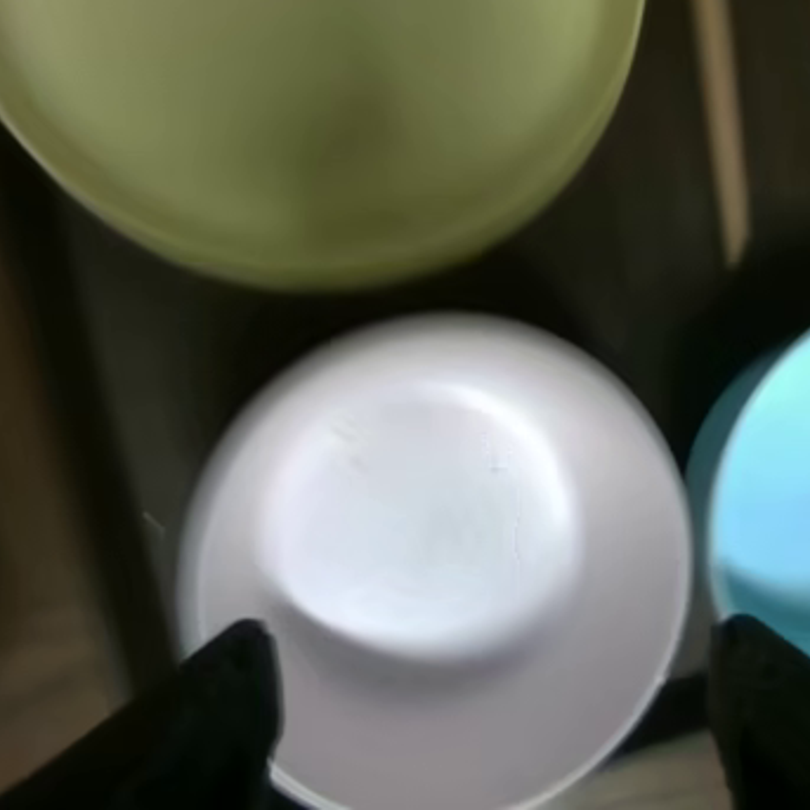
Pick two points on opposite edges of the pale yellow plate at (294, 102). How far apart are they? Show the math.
Physical span: about 15.6 cm
Edges: (5, 125), (605, 125)
Apparent span = 605 - 5 = 600 px
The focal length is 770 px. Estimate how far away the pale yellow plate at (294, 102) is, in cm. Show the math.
Distance = focal length * physical span / apparent span = 770 * 15.6 / 600 = 20.0 cm
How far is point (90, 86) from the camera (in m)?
0.208
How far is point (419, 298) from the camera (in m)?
0.227
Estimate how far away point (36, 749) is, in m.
0.214
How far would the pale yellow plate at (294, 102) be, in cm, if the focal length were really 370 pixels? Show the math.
Distance = focal length * physical span / apparent span = 370 * 15.6 / 600 = 9.6 cm
